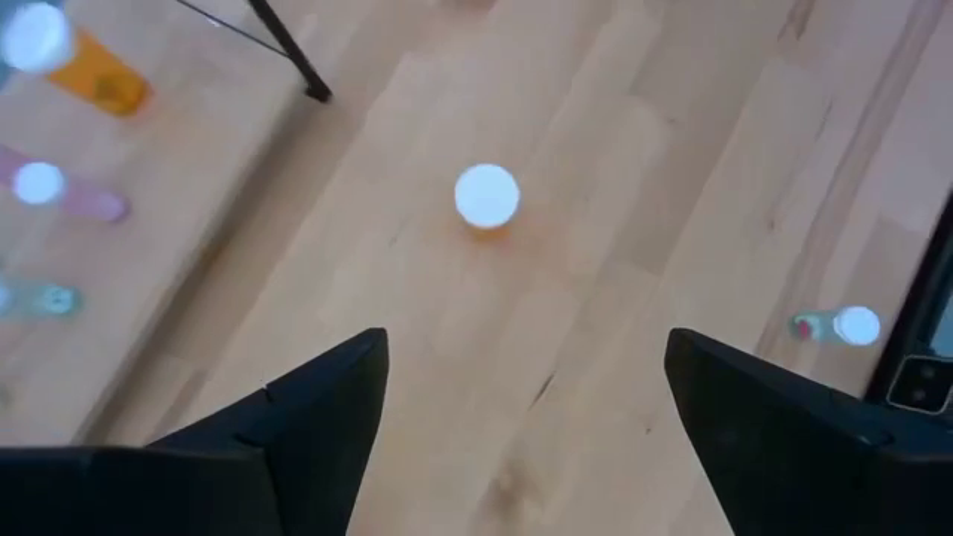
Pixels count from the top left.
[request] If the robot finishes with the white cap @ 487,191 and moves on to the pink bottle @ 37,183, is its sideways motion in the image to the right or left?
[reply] left
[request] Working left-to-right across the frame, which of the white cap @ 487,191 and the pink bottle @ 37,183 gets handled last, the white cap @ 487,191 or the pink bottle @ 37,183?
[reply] the white cap
